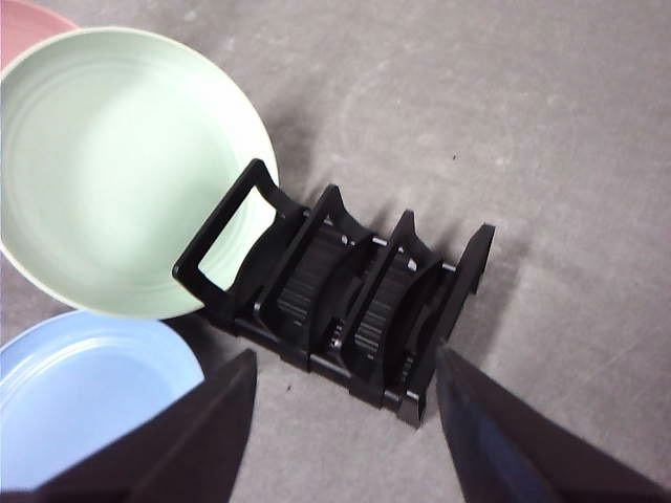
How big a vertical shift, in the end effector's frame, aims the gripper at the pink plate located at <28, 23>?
It's 10.6 centimeters up.
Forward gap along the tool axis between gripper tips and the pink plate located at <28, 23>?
32.6 centimeters forward.
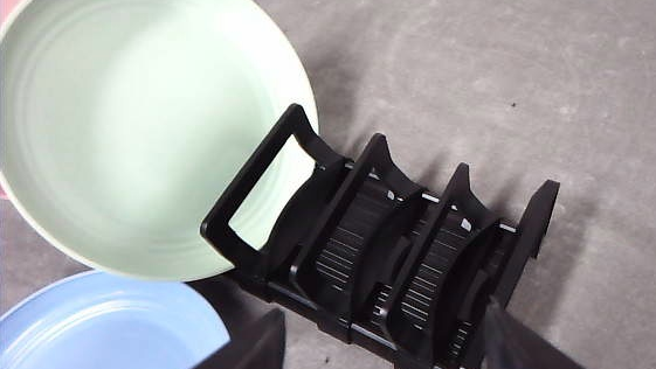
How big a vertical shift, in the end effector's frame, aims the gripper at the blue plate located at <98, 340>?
It's 14.5 centimeters down.
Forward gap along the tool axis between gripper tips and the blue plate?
19.3 centimeters forward.
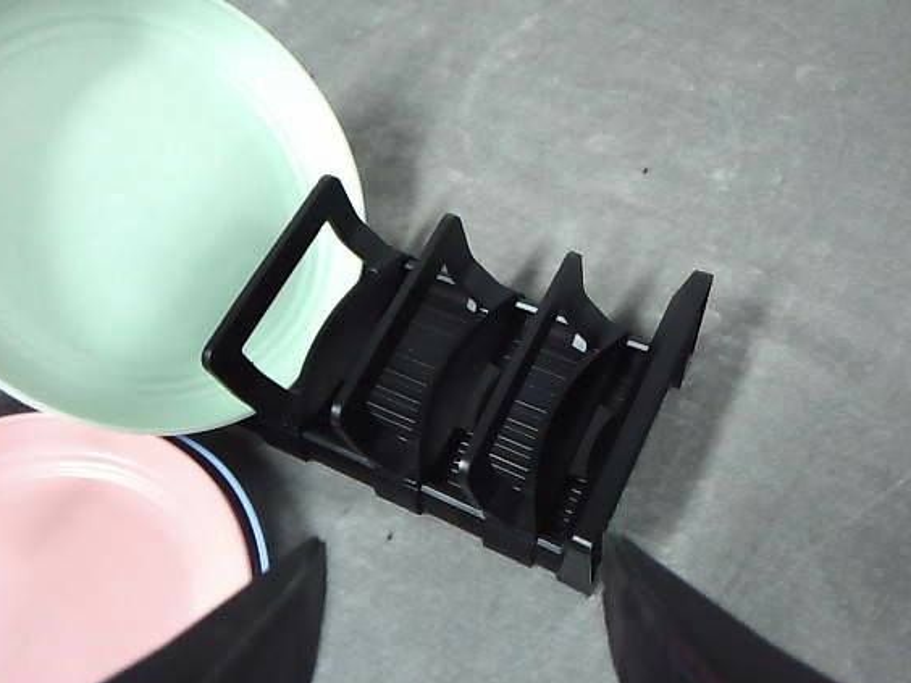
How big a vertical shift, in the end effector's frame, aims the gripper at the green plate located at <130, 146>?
It's 5.4 centimeters up.
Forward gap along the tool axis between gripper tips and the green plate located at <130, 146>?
24.0 centimeters forward.
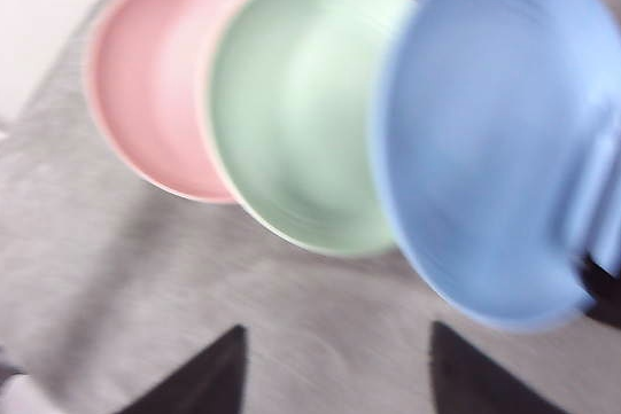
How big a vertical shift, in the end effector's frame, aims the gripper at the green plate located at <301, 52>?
It's 4.8 centimeters up.
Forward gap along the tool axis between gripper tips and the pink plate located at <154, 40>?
36.5 centimeters forward.
